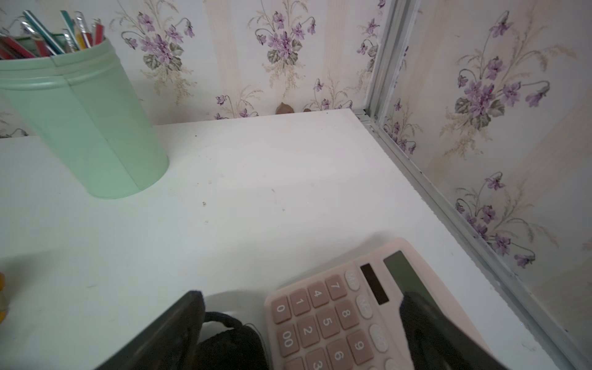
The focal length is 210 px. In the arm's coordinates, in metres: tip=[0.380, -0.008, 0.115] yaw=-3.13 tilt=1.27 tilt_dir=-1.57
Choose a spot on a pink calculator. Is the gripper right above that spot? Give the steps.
Pink calculator: at (336, 313)
Where the gripper would land: (296, 349)
Offset right in the picture: about 0.034 m
Offset up in the picture: about 0.023 m
Picture right, in the arm's axes = (cos(yaw), sin(yaw)) = (cos(-3.13), sin(-3.13)) = (-1.000, -0.012)
Picture up, in the arm's axes = (-sin(yaw), cos(yaw)) = (0.012, -1.000)
Move = offset right * picture right + offset up * picture up = 0.034 * (-1.000, -0.012) + 0.023 * (0.012, -1.000) = (-0.034, -0.023) m
Target = tip + move = (0.380, -0.008) + (-0.034, -0.023) = (0.346, -0.031) m
Length of the move = sqrt((-0.034)^2 + (-0.023)^2) = 0.041 m
Lined up (within 0.02 m)? 0.041 >= 0.02, so no
